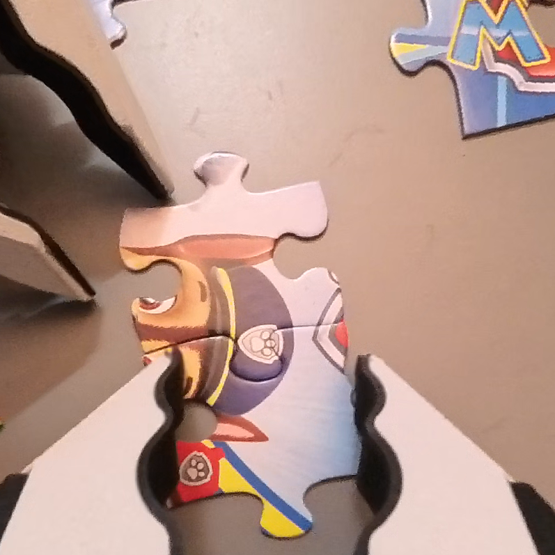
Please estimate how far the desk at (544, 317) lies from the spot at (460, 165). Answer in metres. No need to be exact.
0.05

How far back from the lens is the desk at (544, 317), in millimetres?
165

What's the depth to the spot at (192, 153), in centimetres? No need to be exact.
18

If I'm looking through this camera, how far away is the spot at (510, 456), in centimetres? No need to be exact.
15

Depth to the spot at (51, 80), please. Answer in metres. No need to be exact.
0.15

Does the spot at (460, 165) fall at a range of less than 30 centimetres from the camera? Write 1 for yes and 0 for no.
1

